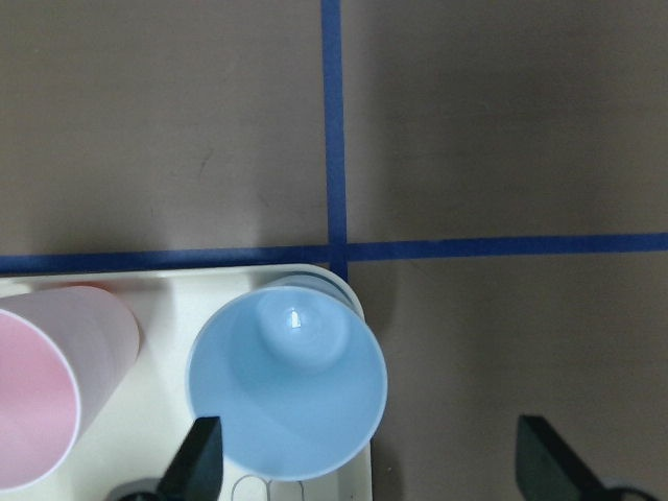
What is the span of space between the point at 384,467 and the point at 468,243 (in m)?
0.137

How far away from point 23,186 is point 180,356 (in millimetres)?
123

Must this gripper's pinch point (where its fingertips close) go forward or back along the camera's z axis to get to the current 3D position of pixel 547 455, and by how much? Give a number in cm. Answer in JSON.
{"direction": "back", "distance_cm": 3.6}

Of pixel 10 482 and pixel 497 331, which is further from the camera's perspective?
pixel 497 331

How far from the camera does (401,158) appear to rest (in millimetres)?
256

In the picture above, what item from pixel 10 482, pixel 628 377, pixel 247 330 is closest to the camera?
pixel 10 482

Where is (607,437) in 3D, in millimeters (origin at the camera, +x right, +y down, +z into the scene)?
(155, 106, 275)

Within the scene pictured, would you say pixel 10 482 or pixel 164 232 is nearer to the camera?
pixel 10 482

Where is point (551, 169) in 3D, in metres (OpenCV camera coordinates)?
(0.114, -0.044, 0.256)

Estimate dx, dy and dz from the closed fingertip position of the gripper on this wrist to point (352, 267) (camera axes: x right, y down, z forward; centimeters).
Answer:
(-0.4, -4.9, 10.3)

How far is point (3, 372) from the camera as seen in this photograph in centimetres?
23.2

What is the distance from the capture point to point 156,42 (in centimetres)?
24.8

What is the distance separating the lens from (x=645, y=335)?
268 mm

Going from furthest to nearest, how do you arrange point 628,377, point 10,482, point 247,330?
point 628,377
point 247,330
point 10,482

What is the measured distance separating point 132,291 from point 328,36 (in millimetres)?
170

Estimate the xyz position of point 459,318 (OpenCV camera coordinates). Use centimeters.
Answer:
(6.8, 3.7, 26.7)

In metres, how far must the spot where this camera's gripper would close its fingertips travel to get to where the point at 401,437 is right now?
0.128

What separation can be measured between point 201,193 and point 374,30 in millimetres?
123

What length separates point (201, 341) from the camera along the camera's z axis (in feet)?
0.632

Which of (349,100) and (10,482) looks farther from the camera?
(349,100)

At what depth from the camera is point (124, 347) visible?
240 mm

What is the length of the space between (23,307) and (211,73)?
0.142 meters

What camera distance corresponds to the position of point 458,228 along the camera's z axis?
260 millimetres

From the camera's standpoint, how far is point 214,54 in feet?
0.817

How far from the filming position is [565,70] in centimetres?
25.0

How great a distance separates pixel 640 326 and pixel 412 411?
13.4 cm

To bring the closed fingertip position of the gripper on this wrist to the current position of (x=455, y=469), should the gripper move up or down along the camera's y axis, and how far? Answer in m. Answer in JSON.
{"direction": "down", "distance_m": 0.067}
